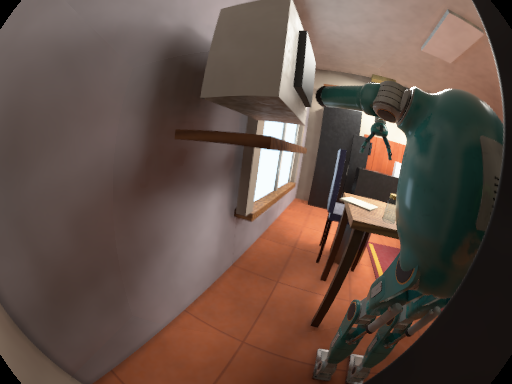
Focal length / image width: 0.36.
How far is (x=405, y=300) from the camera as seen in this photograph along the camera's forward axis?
0.33 metres

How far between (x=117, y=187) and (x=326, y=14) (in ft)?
8.59

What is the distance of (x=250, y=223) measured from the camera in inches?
63.32

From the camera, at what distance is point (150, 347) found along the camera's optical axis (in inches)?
22.47

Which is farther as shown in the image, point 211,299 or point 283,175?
point 283,175

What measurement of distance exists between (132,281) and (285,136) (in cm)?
172.7

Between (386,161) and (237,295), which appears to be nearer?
(237,295)

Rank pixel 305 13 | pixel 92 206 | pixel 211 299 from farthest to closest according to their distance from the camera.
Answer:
1. pixel 305 13
2. pixel 211 299
3. pixel 92 206

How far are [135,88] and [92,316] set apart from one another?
2.576 ft

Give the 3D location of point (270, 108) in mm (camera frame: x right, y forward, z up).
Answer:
(50, 580, 286)

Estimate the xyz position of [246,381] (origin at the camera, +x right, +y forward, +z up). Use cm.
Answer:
(-4.4, 51.2, -86.8)

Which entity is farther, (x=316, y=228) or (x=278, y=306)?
(x=316, y=228)

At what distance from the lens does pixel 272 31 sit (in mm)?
379

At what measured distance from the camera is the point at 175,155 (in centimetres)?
65.7

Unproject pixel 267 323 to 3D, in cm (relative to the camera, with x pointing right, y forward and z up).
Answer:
(6.8, 89.1, -78.3)

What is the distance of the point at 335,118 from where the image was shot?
2878 millimetres

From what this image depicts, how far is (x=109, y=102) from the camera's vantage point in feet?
1.15

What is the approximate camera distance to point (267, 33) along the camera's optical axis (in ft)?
1.27

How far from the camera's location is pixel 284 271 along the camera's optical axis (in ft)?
4.66

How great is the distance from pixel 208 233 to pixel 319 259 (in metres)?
1.10

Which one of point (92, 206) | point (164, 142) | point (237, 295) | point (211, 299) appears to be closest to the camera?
point (92, 206)

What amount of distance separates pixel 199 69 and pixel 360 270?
1.98 m

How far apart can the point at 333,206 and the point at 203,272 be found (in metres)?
1.10
